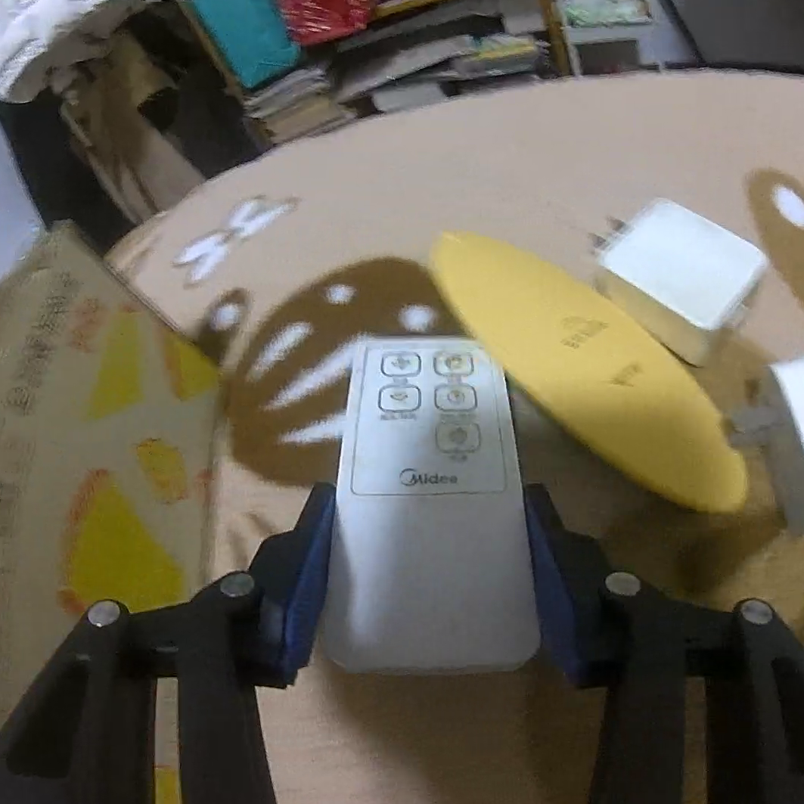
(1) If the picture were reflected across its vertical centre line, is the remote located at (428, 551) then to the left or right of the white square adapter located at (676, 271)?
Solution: right
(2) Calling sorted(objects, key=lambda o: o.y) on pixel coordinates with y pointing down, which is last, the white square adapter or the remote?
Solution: the remote
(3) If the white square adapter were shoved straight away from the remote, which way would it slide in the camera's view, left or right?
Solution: right
